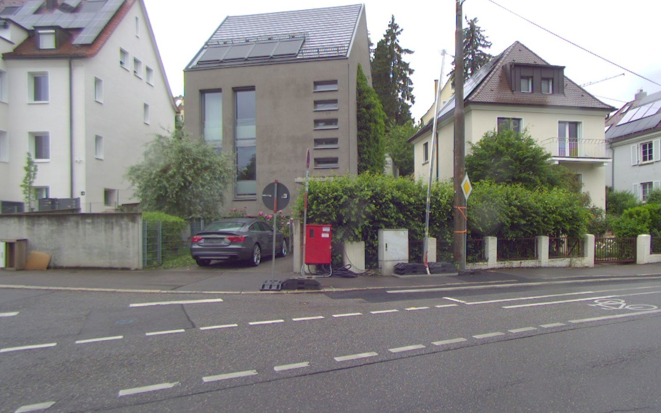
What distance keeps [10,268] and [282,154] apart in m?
10.5

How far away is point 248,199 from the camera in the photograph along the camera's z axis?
63.6 ft

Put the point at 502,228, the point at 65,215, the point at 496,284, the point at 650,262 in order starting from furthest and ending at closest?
the point at 650,262, the point at 502,228, the point at 65,215, the point at 496,284

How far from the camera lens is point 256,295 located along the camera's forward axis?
27.7ft

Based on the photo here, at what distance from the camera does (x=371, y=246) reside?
13379 millimetres

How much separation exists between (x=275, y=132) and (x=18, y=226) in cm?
997

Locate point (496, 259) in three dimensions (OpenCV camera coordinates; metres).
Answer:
(5.39, 1.65, 13.25)

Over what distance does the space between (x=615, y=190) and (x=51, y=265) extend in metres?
35.2

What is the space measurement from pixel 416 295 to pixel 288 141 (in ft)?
40.1

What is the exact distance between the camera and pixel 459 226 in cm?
1225

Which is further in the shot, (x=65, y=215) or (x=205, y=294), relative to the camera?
(x=65, y=215)

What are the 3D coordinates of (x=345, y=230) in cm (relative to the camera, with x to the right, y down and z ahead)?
(43, 65, 1146)

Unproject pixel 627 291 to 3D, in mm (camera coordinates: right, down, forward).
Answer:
(6630, 1814, 8880)

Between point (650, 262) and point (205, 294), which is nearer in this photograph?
point (205, 294)

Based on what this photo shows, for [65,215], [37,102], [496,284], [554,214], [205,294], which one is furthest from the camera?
[37,102]

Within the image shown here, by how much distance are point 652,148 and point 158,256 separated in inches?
1374

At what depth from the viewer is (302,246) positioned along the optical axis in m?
10.7

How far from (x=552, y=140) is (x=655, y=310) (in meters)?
19.2

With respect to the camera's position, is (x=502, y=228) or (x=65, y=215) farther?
(x=502, y=228)

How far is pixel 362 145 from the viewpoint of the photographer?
68.9 ft

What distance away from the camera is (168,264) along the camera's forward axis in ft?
41.2

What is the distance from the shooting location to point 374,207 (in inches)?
463

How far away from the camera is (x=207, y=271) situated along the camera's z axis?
11147 millimetres
